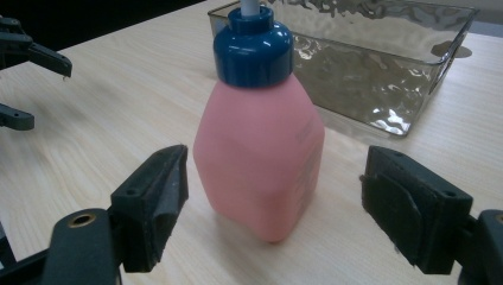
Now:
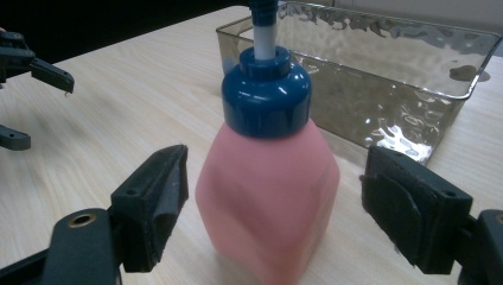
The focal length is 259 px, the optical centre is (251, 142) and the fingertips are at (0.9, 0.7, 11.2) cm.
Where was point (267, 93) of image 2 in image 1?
[253, 45]
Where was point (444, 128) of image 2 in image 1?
[424, 95]
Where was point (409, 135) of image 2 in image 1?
[394, 107]
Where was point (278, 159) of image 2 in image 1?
[265, 108]
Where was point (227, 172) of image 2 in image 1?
[221, 126]
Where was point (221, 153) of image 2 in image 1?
[215, 107]
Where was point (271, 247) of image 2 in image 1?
[262, 192]
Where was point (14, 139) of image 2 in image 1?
[19, 119]
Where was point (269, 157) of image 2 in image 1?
[257, 106]
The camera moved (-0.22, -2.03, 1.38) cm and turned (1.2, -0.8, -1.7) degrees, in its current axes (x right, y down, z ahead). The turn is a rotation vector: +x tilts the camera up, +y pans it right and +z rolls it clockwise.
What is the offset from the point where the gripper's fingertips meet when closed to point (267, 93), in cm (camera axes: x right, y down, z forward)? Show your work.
Match in image 1: (253, 45)
Lens distortion: small
Without the rotation = (253, 45) rotated by (-1.2, 0.8, 1.7) degrees = (259, 51)
Parallax in y = 51 − 93 = -42 px
Pixels from centre = 51 − 142 = -91 px
Depth = (focal length × move down − pixels from centre × move ahead) ÷ parallax = (259 × (-2.03) − (-91) × 1.38) ÷ (-42) = (-525.77 − (-125.58)) ÷ (-42) = -400.19 ÷ (-42) = 9.5 cm
Right of the camera = (x − centre x) × depth ÷ focal length = (267 − 251) × 9.5 ÷ 259 = 0.6 cm
Down from the camera = (y − centre y) × depth ÷ focal length = (93 − 142) × 9.5 ÷ 259 = -1.8 cm
Offset = (right, down, depth) − fingertips = (0.6, -1.8, 9.5) − (0.9, 0.7, 11.2) = (-0.3, -2.5, -1.7) cm
Between the fingers? no
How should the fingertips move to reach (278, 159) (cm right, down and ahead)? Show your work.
Match in image 1: (265, 108)
Lens distortion: small
Without the rotation = (265, 108) rotated by (-1.2, 0.8, 1.7) degrees = (270, 114)
Parallax in y = 114 − 159 = -45 px
Pixels from centre = 114 − 142 = -28 px
Depth = (focal length × move down − pixels from centre × move ahead) ÷ parallax = (259 × (-2.03) − (-28) × 1.38) ÷ (-45) = (-525.77 − (-38.64)) ÷ (-45) = -487.13 ÷ (-45) = 10.8 cm
Right of the camera = (x − centre x) × depth ÷ focal length = (278 − 251) × 10.8 ÷ 259 = 1.1 cm
Down from the camera = (y − centre y) × depth ÷ focal length = (159 − 142) × 10.8 ÷ 259 = 0.7 cm
Offset = (right, down, depth) − fingertips = (1.1, 0.7, 10.8) − (0.9, 0.7, 11.2) = (0.2, 0.0, -0.4) cm
Between the fingers? yes
